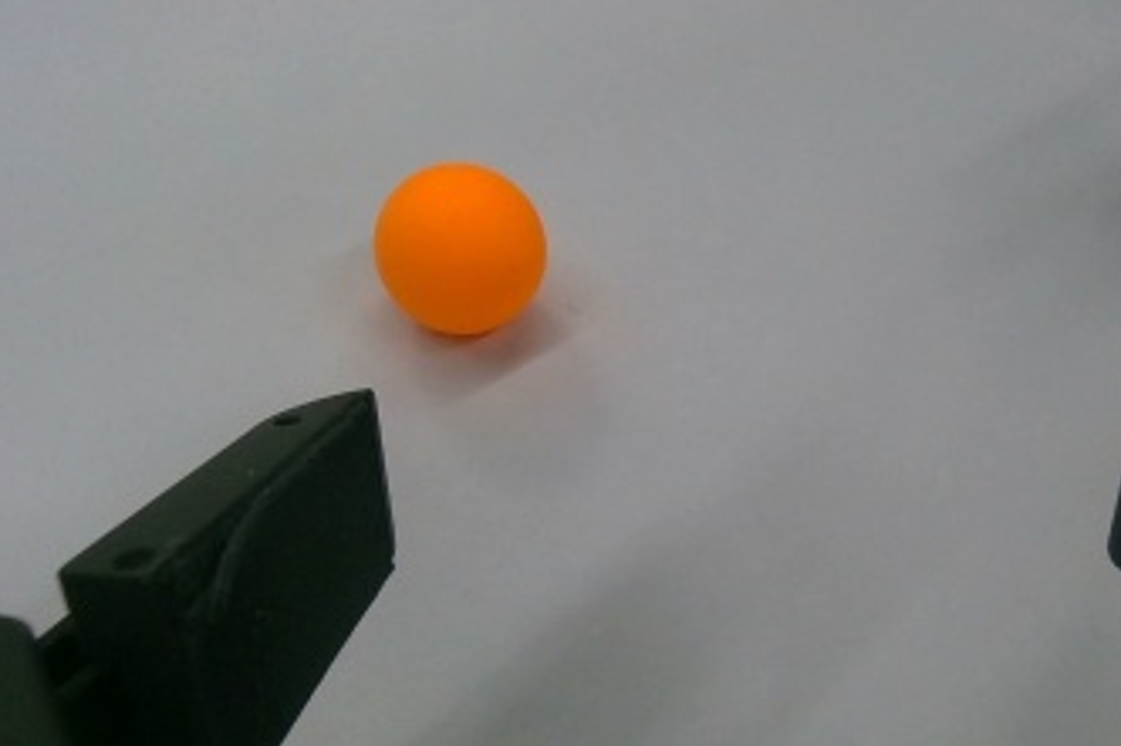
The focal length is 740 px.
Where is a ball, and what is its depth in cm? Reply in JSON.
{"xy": [460, 248], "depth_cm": 16.4}
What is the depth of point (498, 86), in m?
0.255
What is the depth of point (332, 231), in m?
0.204
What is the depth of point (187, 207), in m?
0.202
